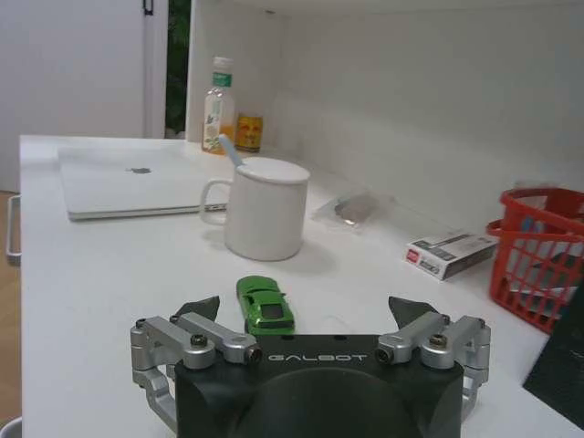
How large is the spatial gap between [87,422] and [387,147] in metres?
0.627

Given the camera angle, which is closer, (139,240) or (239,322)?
(239,322)

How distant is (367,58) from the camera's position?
702mm

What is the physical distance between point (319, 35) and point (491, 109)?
0.446m

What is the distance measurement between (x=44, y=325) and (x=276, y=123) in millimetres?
822

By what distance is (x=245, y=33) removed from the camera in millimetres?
860

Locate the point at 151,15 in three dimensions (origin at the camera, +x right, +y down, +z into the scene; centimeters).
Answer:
(-77.8, -117.4, 201.2)

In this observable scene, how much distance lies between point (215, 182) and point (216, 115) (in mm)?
435

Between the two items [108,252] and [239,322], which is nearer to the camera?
[239,322]

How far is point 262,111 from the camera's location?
97.1 centimetres

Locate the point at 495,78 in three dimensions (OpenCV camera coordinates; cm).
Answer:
(30.0, -20.7, 51.3)

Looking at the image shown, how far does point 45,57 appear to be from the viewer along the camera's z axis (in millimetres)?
1858

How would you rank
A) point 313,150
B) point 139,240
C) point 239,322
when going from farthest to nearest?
point 313,150
point 139,240
point 239,322

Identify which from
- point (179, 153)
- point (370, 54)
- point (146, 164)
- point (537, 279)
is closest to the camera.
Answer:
point (537, 279)

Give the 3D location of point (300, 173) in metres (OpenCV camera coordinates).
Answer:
(0.014, -0.052, 0.395)

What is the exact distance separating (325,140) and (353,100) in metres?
0.117

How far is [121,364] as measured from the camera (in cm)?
23.5

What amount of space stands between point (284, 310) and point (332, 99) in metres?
0.623

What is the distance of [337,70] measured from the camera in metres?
0.773

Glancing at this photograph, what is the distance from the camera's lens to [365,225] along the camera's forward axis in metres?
0.531

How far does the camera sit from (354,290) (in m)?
0.369

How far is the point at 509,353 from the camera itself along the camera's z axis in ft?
1.019
